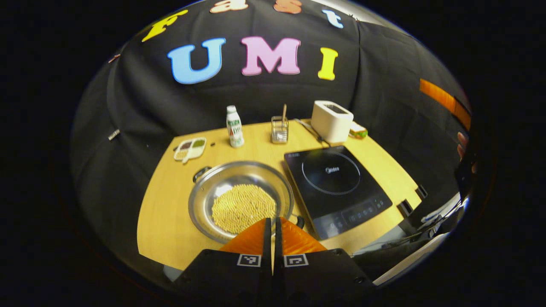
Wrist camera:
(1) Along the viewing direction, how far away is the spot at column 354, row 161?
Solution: 42.1 centimeters
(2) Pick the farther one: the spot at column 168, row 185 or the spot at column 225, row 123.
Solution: the spot at column 225, row 123
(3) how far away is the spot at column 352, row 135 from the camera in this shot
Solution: 63.3 centimeters
